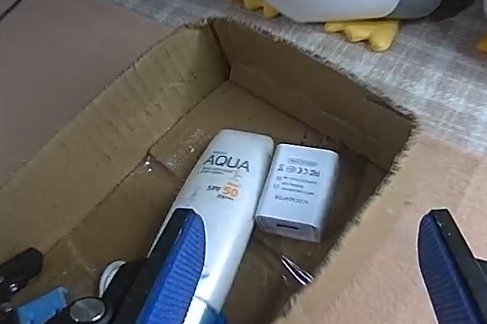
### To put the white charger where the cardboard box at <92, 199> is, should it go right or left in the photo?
left

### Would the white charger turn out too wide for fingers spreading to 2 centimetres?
yes

